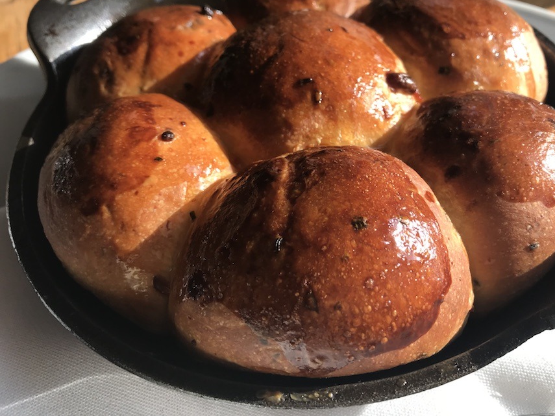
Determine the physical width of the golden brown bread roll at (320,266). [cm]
7.2 centimeters

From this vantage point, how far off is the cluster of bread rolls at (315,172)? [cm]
19.8 centimeters

